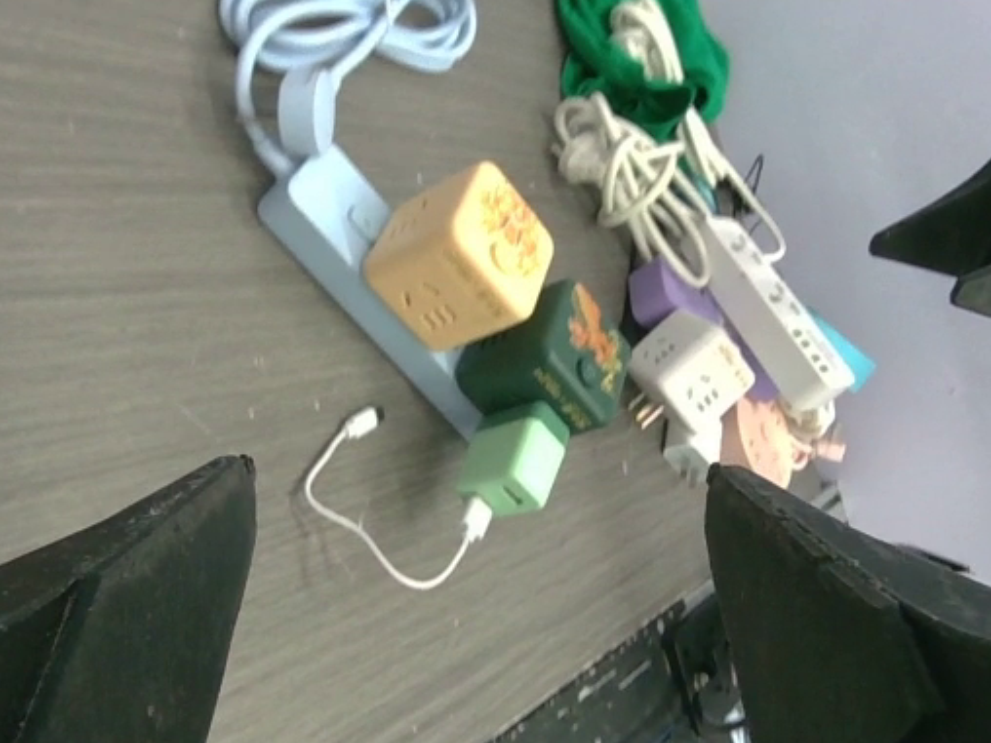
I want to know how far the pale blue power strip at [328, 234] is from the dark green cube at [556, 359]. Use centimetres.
Approximately 11.3 centimetres.
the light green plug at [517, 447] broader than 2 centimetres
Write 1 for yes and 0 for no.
1
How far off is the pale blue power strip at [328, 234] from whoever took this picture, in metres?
Approximately 0.363 metres.
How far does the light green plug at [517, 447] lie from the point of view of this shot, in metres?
Approximately 0.366 metres.
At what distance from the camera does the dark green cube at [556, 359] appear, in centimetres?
Approximately 37.0 centimetres.
